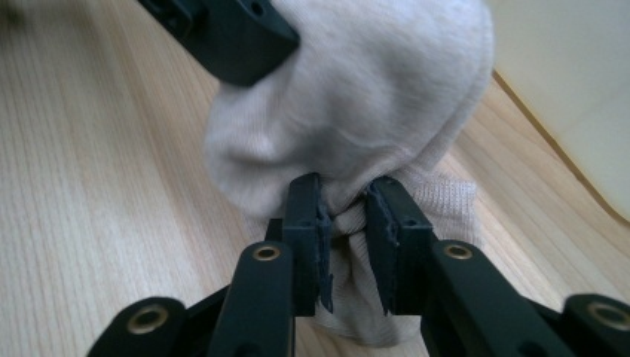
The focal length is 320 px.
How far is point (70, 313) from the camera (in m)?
0.100
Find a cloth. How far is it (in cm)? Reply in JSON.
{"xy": [352, 115], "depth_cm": 7.1}
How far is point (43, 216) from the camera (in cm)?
11.2
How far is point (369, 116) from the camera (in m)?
0.071
